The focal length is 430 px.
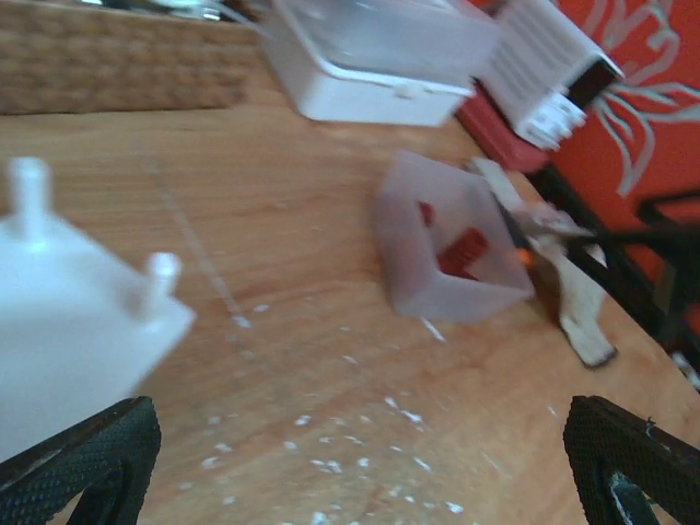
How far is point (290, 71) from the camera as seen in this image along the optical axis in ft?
1.537

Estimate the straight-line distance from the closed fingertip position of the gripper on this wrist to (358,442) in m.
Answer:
0.210

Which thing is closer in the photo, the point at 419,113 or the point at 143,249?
the point at 143,249

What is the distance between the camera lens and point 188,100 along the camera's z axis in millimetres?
369

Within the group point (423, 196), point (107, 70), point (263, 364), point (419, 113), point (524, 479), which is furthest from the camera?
point (419, 113)

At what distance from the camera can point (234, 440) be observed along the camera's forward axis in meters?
0.251

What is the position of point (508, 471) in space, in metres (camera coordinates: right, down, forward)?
(0.119, 0.161, 0.333)

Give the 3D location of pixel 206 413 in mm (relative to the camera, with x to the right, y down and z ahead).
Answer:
(-90, 87, 252)

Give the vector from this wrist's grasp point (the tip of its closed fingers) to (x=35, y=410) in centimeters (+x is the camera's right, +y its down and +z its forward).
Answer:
(-15.5, 3.5, 10.7)

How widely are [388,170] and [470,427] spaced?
0.296 metres

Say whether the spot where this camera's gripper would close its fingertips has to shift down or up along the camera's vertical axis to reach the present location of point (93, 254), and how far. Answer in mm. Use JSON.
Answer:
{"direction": "up", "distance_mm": 42}

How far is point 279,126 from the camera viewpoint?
447 mm

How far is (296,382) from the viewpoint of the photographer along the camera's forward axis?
0.958 ft

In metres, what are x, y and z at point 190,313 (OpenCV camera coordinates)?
(-0.105, 0.029, 0.268)

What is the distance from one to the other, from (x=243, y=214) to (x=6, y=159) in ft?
0.526

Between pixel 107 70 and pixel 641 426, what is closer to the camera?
pixel 641 426

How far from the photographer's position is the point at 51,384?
0.692 ft

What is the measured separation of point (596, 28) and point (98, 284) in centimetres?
76.8

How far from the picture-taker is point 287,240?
36.2 centimetres

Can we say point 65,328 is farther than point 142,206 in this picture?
No

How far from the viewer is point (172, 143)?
0.361 meters

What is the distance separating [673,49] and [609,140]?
0.137 meters

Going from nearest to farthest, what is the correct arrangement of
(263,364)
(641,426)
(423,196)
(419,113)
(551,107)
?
(641,426) < (263,364) < (423,196) < (419,113) < (551,107)

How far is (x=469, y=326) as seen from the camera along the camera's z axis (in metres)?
0.410

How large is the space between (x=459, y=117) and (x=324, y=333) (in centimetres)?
49.4

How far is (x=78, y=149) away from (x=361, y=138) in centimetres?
29.9

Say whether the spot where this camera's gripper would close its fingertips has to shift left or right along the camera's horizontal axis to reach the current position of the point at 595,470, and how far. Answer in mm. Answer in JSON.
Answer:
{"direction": "right", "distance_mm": 46}
